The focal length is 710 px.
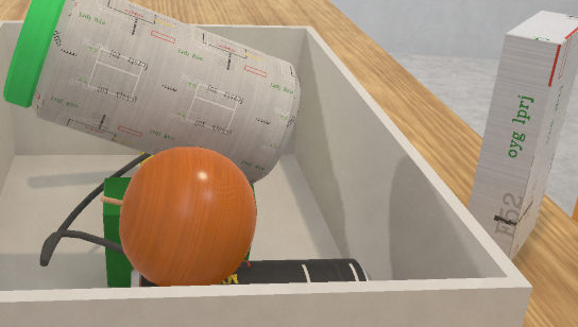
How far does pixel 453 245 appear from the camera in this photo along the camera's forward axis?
0.328 meters

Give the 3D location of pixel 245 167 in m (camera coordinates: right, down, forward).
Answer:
(-0.023, 0.002, 0.386)

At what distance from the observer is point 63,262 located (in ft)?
1.521

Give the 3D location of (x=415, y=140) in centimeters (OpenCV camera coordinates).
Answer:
(12.4, -2.2, 71.5)

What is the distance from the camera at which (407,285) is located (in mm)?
269

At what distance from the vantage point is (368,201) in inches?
17.52

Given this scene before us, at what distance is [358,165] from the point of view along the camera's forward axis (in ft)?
1.520

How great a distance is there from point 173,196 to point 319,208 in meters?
0.273

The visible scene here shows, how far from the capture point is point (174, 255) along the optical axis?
30.2cm

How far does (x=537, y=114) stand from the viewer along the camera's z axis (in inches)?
18.15

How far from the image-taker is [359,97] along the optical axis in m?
0.460

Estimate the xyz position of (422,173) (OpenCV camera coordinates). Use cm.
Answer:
(6.6, 0.5, 36.1)

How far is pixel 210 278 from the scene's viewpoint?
0.314 metres
